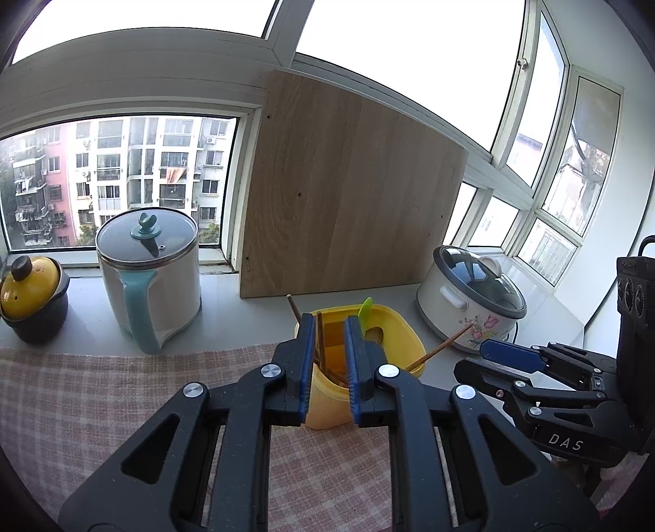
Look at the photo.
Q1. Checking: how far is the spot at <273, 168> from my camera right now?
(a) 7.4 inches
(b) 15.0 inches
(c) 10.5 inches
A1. b

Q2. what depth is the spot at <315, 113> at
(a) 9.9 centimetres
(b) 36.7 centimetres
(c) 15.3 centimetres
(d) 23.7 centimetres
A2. b

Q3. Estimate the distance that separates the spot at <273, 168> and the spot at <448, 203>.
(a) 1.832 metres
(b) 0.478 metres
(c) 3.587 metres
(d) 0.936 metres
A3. b

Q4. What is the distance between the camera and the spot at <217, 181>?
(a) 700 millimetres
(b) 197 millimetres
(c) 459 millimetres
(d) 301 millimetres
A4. c

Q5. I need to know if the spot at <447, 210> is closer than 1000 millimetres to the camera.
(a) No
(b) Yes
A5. b

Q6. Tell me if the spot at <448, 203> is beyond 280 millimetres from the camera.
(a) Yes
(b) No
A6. a

